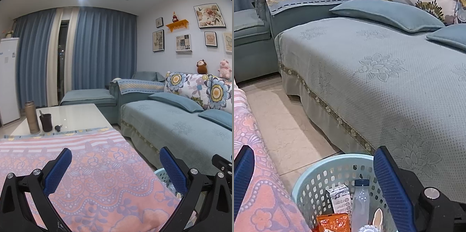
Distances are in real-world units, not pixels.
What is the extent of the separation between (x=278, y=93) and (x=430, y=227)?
132.1 centimetres

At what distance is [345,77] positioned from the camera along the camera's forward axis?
2.079 ft

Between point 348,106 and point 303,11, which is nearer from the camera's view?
point 348,106

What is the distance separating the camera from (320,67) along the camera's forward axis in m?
0.763

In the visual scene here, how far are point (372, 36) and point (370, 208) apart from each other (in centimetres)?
61.0

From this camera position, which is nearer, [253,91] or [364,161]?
[364,161]

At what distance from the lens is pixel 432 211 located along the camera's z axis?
0.072 m

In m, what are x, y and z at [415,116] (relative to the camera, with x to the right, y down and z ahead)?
(0.145, 0.003, 0.457)

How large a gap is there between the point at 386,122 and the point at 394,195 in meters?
0.453

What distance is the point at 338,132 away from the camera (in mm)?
801

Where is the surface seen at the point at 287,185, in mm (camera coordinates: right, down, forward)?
(-230, 271, 762)

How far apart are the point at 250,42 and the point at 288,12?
342 mm

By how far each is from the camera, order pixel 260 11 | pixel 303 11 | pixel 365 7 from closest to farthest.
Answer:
pixel 365 7 < pixel 303 11 < pixel 260 11

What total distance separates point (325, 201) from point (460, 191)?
0.351 metres

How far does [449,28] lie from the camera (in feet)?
2.358

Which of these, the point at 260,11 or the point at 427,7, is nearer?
the point at 427,7

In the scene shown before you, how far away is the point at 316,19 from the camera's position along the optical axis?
116.8cm

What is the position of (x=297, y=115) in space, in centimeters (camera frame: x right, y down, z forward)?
(-27.6, -0.3, 110.4)

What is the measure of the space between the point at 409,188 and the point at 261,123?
3.523 ft

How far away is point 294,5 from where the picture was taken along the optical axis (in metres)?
1.055

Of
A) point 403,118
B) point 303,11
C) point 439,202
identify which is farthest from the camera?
point 303,11

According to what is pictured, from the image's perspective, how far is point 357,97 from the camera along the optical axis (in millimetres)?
617

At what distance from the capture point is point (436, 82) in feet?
1.682
